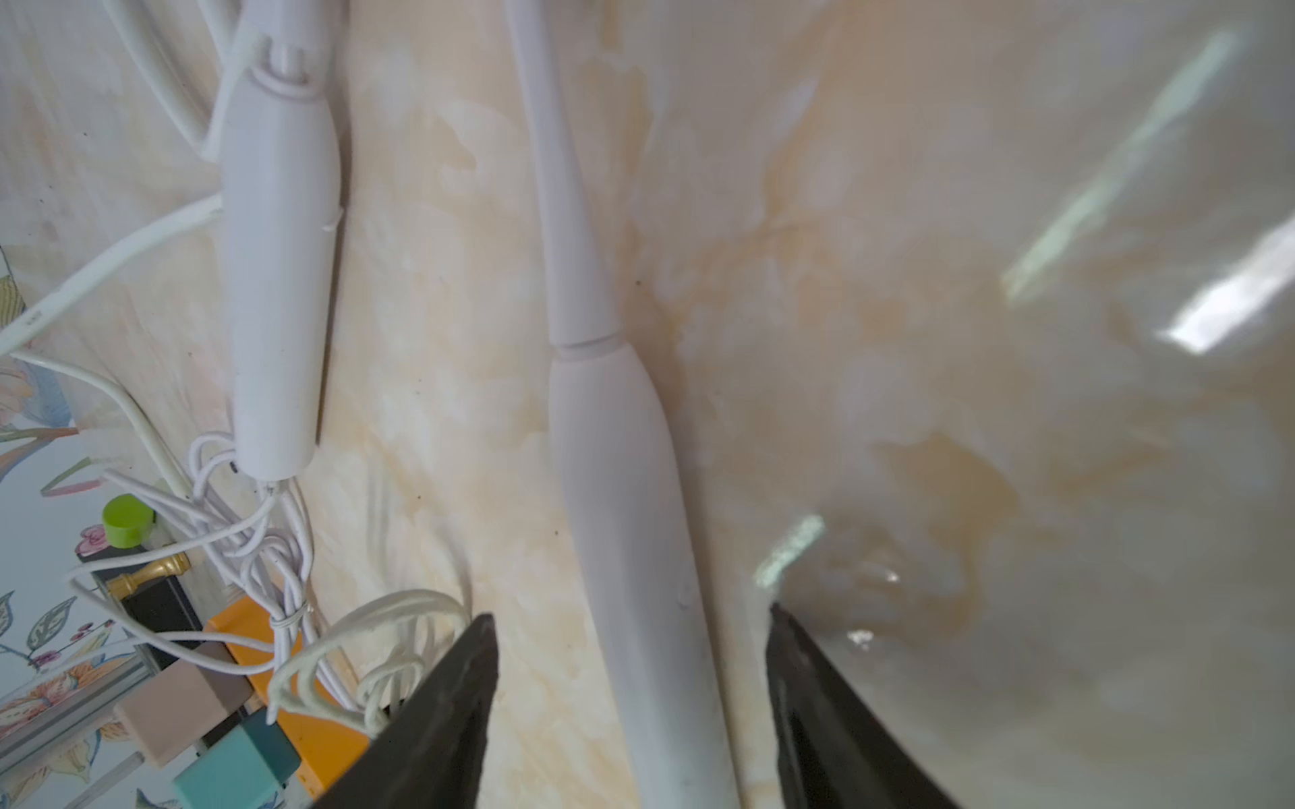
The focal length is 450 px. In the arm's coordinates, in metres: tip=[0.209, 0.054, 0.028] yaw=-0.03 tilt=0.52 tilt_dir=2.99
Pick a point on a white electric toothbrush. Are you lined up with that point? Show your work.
White electric toothbrush: pixel (615, 491)
Where the gripper would land: (635, 646)
Gap right in the image ≈ -0.006 m
Gap up in the image ≈ 0.034 m
Image right, in the arm's axes = (cos(yaw), sin(yaw)) = (cos(-0.03), sin(-0.03)) = (1.000, -0.030)
Image up, in the arm's axes = (-sin(yaw), cos(yaw)) = (0.030, 1.000)
Move = gap right · image right + gap up · image up = -0.006 · (1.000, -0.030) + 0.034 · (0.030, 1.000) = (-0.005, 0.034) m
Goal = tip + move = (0.209, 0.054) + (-0.005, 0.034) = (0.204, 0.088) m
Distance to move = √((-0.005)² + 0.034²) = 0.034 m
Lined up (within 0.02 m)? 0.034 ≥ 0.02, so no
